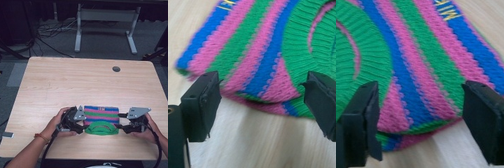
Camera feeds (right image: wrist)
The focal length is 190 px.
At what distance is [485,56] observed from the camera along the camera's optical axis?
13.8 cm

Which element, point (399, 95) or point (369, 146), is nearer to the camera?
point (369, 146)

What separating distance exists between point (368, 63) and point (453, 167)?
0.096m

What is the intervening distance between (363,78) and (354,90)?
0.020 m

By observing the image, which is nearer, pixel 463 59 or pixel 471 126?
pixel 471 126

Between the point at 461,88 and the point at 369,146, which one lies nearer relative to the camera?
the point at 369,146

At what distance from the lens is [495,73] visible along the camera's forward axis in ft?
0.440

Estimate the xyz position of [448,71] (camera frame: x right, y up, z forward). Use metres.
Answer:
(0.020, 0.009, 0.134)

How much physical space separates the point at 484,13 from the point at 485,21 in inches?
0.48

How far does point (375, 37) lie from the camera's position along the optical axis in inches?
5.93

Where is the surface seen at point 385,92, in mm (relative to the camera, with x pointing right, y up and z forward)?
(-25, -6, 132)

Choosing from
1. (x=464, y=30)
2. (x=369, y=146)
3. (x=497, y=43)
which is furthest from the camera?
(x=497, y=43)

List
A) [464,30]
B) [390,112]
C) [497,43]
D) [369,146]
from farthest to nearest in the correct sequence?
[497,43], [464,30], [390,112], [369,146]

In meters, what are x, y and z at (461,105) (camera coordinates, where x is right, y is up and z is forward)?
(0.027, -0.014, 0.127)

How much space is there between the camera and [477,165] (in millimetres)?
130

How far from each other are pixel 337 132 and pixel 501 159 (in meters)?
0.064

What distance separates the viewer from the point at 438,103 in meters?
0.128

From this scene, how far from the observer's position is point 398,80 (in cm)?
13.6

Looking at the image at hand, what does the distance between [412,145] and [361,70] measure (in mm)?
67

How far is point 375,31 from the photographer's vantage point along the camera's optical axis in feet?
0.501

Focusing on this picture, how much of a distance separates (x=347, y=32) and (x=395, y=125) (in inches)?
3.58

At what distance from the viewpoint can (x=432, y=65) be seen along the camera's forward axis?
0.451 feet

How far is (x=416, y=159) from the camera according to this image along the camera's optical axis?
4.98 inches
